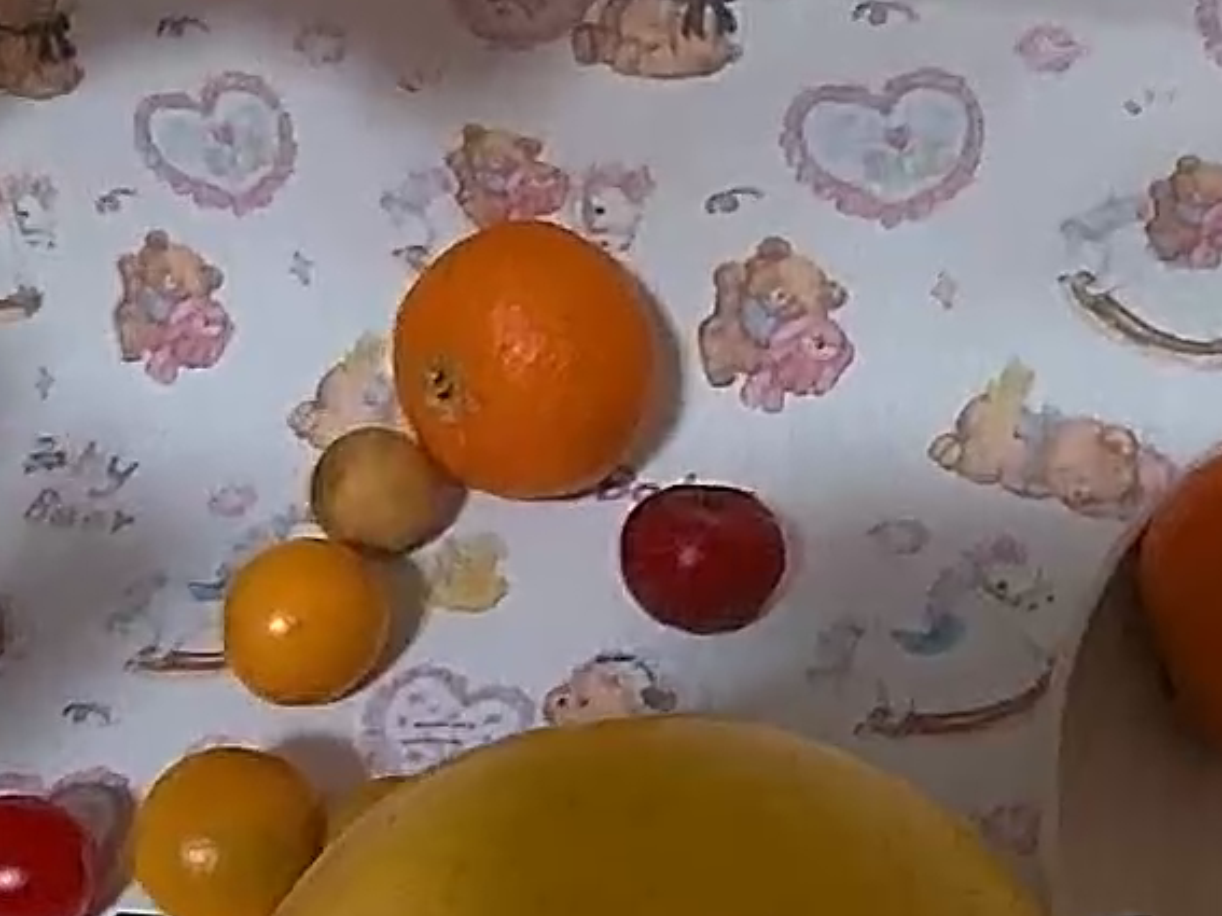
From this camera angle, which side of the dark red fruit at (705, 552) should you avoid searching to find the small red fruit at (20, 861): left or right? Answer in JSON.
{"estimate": "right"}
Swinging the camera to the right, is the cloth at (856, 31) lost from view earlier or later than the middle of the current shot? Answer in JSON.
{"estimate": "later"}
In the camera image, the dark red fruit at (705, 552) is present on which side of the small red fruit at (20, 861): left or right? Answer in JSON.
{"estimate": "right"}
